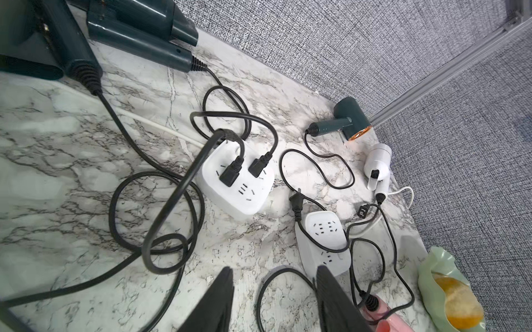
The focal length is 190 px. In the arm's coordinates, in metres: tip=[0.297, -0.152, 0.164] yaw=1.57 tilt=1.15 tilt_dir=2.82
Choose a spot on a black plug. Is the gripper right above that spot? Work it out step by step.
Black plug: at (230, 174)
Spot straight below the gripper: (189, 286)
Offset right in the picture ≈ 0.011 m
Offset up in the picture ≈ 0.111 m
Picture right, in the arm's axes = (cos(yaw), sin(yaw)) = (cos(1.57), sin(1.57)) = (0.001, 1.000)
Picture up, in the arm's axes = (-sin(yaw), cos(yaw)) = (-1.000, 0.001)
Move = offset right · picture right + offset up · picture up = 0.011 · (0.001, 1.000) + 0.111 · (-1.000, 0.001) = (-0.111, 0.011) m
New position = tip + move = (0.297, -0.152) + (-0.111, 0.011) = (0.186, -0.141) m
Distance to move = √((-0.111)² + 0.011²) = 0.112 m
Lined up (within 0.02 m)? 0.112 ≥ 0.02, so no
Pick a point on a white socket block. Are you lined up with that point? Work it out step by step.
White socket block: at (241, 199)
Spot straight below the gripper: (189, 286)
Offset right in the picture ≈ 0.035 m
Offset up in the picture ≈ 0.091 m
Picture right, in the arm's axes = (cos(yaw), sin(yaw)) = (cos(1.57), sin(1.57)) = (0.001, 1.000)
Picture up, in the arm's axes = (-sin(yaw), cos(yaw)) = (-1.000, 0.001)
Move = offset right · picture right + offset up · picture up = 0.035 · (0.001, 1.000) + 0.091 · (-1.000, 0.001) = (-0.091, 0.035) m
New position = tip + move = (0.297, -0.152) + (-0.091, 0.035) = (0.206, -0.117) m
Distance to move = √((-0.091)² + 0.035²) = 0.097 m
Lined up (within 0.02 m)? 0.097 ≥ 0.02, so no
